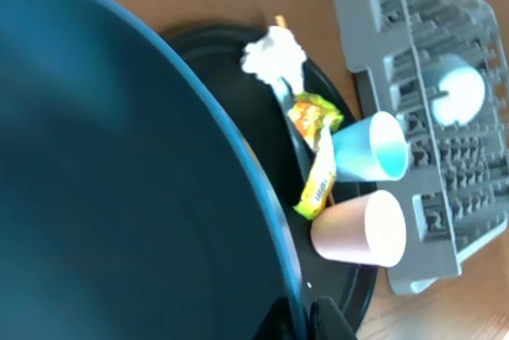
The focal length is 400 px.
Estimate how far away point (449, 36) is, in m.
0.65
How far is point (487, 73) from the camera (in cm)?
89.5
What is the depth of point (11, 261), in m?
0.14
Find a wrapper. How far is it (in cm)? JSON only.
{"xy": [320, 155], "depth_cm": 42.5}
